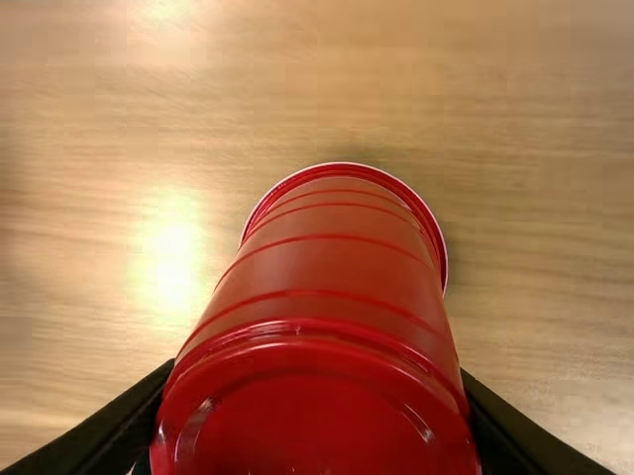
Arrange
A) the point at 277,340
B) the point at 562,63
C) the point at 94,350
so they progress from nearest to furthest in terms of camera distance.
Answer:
the point at 277,340 → the point at 562,63 → the point at 94,350

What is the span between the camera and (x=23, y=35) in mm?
193

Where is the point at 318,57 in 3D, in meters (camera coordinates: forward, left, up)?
(0.182, -0.004, 0.086)

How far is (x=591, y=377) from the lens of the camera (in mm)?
201

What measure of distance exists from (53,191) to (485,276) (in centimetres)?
23.5

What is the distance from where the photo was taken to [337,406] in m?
0.066

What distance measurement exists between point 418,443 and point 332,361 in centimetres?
2.3

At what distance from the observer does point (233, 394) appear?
0.067 meters

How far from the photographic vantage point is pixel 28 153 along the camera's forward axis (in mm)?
206

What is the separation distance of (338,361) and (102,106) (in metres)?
0.196

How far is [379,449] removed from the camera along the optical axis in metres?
0.068

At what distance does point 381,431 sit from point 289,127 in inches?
6.04

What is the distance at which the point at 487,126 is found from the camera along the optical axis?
0.180m

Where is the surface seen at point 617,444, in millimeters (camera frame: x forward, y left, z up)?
(207, -166, -112)

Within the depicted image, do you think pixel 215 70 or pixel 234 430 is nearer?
pixel 234 430

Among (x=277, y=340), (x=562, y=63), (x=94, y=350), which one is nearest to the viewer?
(x=277, y=340)

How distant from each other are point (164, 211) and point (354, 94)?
0.376ft

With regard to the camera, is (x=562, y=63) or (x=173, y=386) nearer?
(x=173, y=386)

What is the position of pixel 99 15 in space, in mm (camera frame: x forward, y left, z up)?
(188, 104, 111)

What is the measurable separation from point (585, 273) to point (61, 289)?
0.932 feet

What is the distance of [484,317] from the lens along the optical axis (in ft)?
0.655

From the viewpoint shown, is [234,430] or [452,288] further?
[452,288]

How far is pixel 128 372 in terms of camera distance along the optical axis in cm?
22.9
